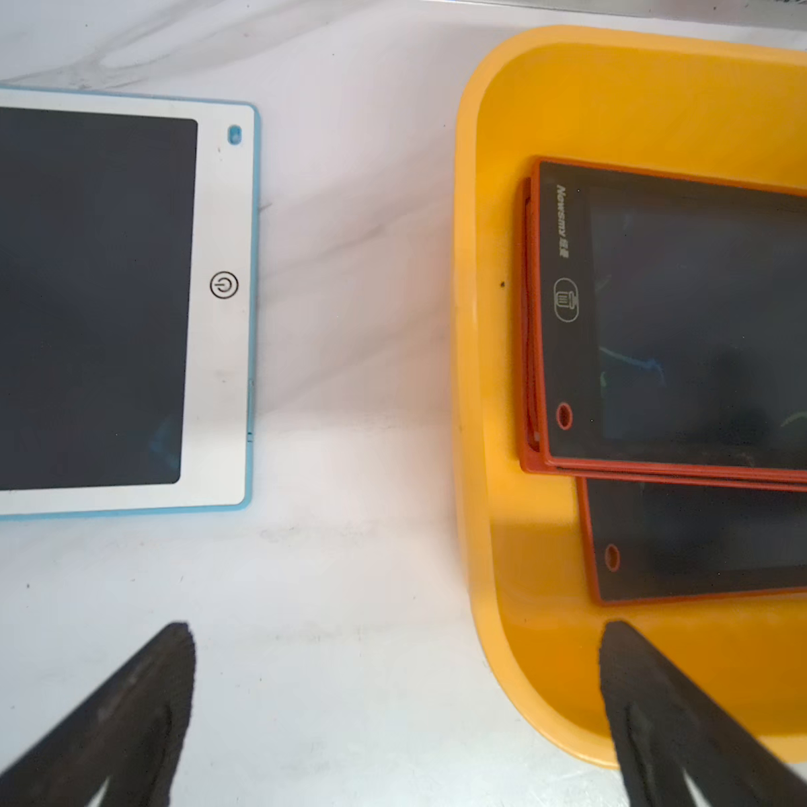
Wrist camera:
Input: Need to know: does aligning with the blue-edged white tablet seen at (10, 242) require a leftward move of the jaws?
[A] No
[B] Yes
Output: B
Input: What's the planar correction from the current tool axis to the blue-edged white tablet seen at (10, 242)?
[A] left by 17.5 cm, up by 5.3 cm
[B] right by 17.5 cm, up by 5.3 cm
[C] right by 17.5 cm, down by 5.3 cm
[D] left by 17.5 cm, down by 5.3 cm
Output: A
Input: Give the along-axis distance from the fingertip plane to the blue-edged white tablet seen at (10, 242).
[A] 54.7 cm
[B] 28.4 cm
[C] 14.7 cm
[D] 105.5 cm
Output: C
